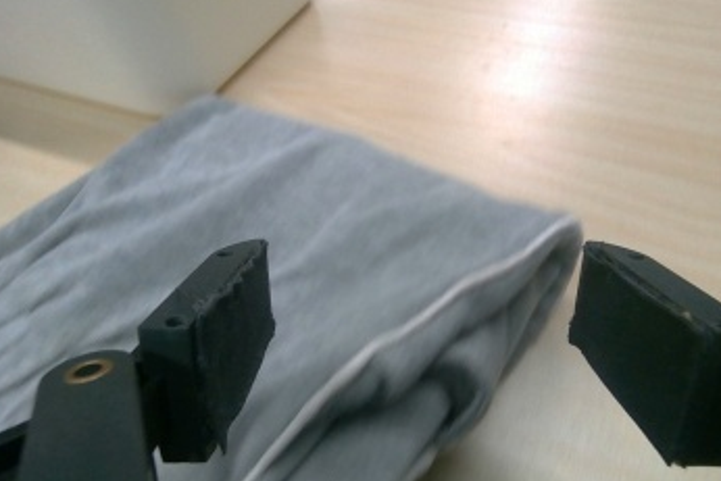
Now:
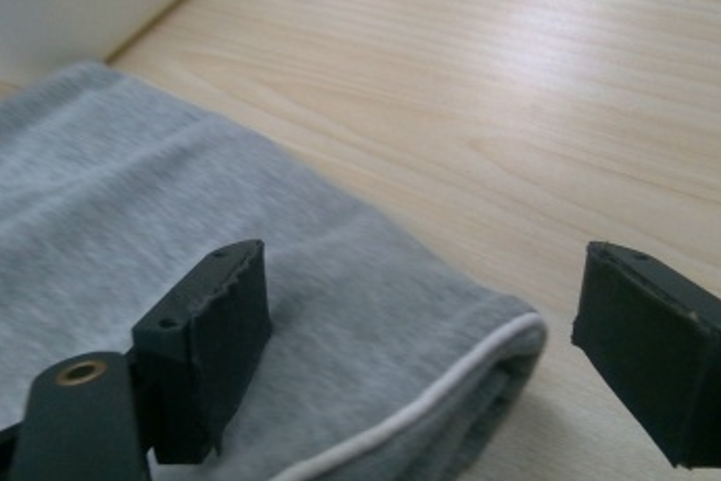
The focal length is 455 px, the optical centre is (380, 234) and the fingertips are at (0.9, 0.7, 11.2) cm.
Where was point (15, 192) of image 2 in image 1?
[180, 186]
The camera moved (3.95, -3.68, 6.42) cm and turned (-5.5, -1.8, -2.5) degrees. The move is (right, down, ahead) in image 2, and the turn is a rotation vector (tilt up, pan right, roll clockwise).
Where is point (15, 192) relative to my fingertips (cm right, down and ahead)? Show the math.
Same point in image 1: (180, 186)
Lens distortion: small
With the camera's turn undone = (180, 186) rotated by (5.5, 1.8, 2.5) degrees = (197, 134)
Disparity in x = 197 - 15 = 182 px
Pixels from centre = 197 - 380 = -183 px
Depth = (focal length × move right - pixels from centre × move ahead) / disparity = (455 × 3.95 - (-183) × 6.42) / 182 = (1797.25 - (-1174.86)) / 182 = 2972.11 / 182 = 16.3 cm
Right of the camera = (x - centre x) × depth / focal length = (15 - 380) × 16.3 / 455 = -13.1 cm
Down from the camera = (y - centre y) × depth / focal length = (192 - 234) × 16.3 / 455 = -1.5 cm
From the fingertips = (right, down, depth) - fingertips = (-13.1, -1.5, 16.3) - (0.9, 0.7, 11.2) = (-14.0, -2.2, 5.1) cm
Between the fingers? no
